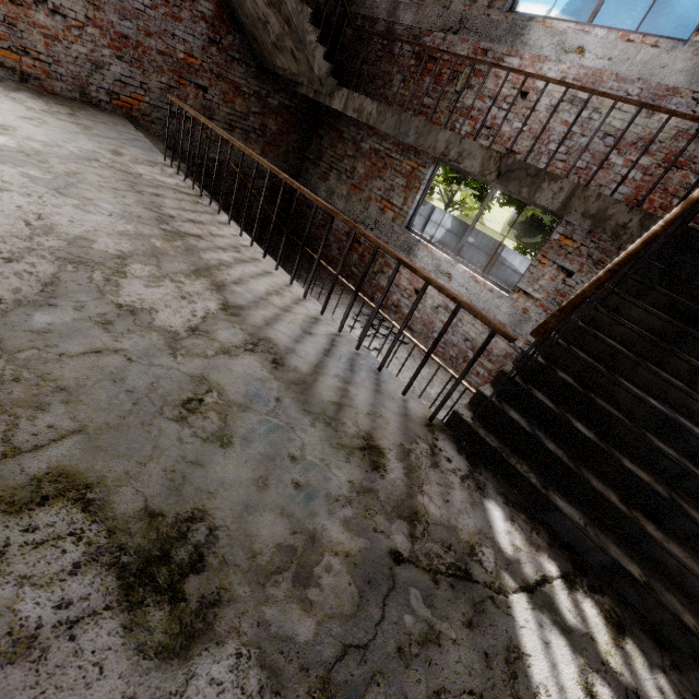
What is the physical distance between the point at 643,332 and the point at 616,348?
27 cm

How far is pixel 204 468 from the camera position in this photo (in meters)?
1.54

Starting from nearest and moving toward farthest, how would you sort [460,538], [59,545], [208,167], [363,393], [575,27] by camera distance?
[59,545], [460,538], [363,393], [575,27], [208,167]

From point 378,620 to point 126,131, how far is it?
7016 millimetres

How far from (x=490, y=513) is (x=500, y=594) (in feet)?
1.42

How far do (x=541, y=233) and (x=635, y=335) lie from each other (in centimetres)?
2544

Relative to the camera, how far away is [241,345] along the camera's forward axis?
231 centimetres

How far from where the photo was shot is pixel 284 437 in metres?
1.84

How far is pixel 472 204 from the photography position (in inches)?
994

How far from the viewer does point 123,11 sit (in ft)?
17.9

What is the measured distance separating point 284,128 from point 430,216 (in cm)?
1818

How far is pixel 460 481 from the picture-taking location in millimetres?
2078

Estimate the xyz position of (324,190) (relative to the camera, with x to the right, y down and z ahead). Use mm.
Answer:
(-600, -3883, 8539)

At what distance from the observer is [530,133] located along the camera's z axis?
5.36 m

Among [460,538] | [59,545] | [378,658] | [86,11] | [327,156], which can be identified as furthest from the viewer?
[327,156]

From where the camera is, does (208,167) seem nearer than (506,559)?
No

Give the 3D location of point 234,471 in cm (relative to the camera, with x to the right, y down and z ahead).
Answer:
(-52, 55, 158)

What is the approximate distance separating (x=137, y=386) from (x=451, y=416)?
1.92m

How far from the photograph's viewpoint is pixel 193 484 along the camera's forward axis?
146 cm

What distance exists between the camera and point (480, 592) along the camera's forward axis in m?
1.56

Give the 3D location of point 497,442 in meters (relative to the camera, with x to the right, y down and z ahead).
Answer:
(0.97, 0.61, 2.28)

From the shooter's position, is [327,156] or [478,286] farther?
[327,156]

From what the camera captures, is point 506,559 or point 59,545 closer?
point 59,545
